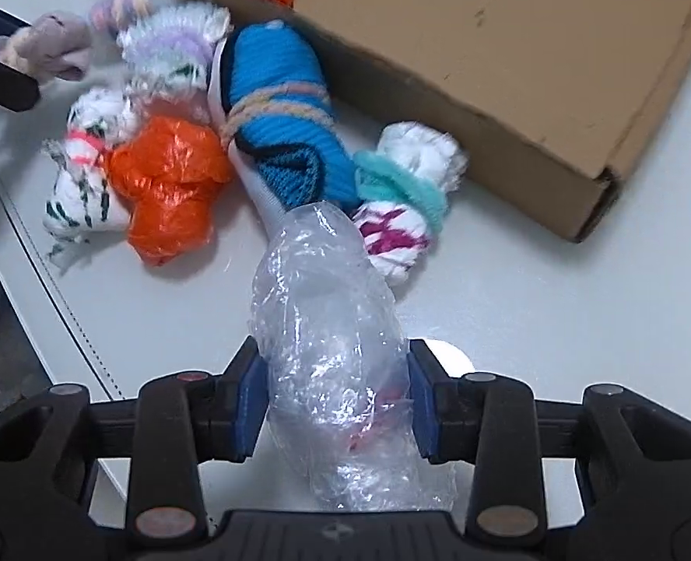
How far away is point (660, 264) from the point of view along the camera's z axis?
7.30 inches

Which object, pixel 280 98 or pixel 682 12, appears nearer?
pixel 280 98

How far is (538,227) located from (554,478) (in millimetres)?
87

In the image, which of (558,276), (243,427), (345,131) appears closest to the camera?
(243,427)

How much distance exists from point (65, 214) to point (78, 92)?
0.274 feet

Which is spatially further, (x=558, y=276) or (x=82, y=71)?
(x=82, y=71)

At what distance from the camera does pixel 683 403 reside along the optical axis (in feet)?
0.55

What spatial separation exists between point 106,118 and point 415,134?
0.12m

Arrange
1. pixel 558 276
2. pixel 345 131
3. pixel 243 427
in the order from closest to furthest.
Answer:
pixel 243 427 < pixel 558 276 < pixel 345 131

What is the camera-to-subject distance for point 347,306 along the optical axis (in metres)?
0.13

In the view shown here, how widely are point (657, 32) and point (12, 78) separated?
28.8 cm

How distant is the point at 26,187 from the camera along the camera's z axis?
22.9 cm

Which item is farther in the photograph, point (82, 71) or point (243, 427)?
point (82, 71)

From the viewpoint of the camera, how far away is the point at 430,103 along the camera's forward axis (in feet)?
0.60

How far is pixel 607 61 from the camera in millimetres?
214

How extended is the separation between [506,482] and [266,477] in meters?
0.12

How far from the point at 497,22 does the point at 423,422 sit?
19.1 cm

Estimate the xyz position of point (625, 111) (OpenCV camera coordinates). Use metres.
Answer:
(0.112, -0.065, 0.205)

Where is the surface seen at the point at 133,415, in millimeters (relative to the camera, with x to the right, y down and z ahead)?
(-35, 23, 90)

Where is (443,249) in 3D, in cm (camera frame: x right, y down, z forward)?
(3.3, -1.0, 19.7)

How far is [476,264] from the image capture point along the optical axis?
0.19m

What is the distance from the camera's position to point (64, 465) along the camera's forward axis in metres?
0.07

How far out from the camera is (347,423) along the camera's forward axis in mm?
121
